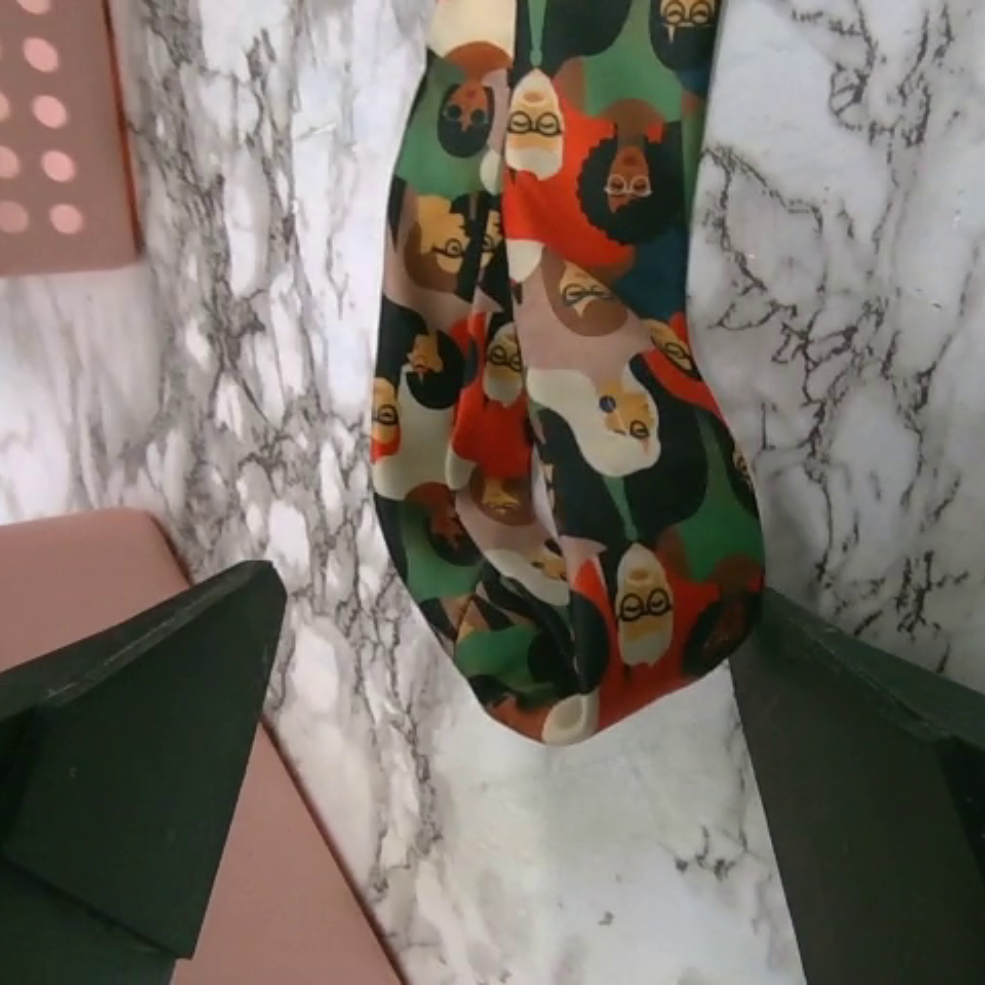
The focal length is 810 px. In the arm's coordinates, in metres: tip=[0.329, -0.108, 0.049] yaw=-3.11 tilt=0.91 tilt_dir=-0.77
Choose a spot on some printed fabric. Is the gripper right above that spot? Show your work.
Printed fabric: at (569, 514)
Where the gripper would land: (498, 599)
Error right in the image ≈ 0.027 m
Error up in the image ≈ 0.024 m
Image right, in the arm's axes = (cos(yaw), sin(yaw)) = (cos(-3.11), sin(-3.11)) = (-1.000, -0.032)
Image up, in the arm's axes = (-sin(yaw), cos(yaw)) = (0.032, -1.000)
Move = error right * image right + error up * image up = 0.027 * (-1.000, -0.032) + 0.024 * (0.032, -1.000) = (-0.026, -0.025) m
New position = tip + move = (0.329, -0.108) + (-0.026, -0.025) = (0.303, -0.133) m
Length of the move = sqrt((-0.026)^2 + (-0.025)^2) = 0.036 m
Lined up (within 0.02 m)? 0.036 >= 0.02, so no
